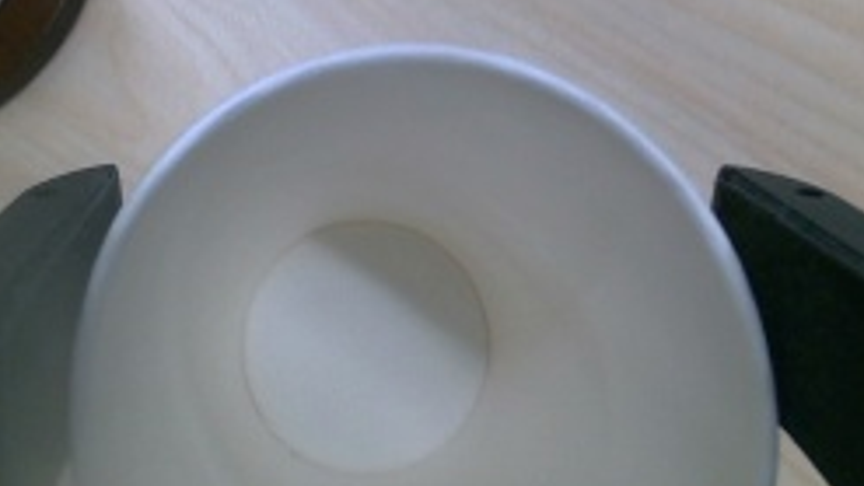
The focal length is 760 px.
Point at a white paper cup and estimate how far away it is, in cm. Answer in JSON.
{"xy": [421, 368], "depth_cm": 15.4}
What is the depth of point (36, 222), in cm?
8.2
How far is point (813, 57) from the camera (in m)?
0.182
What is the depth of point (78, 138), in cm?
17.2
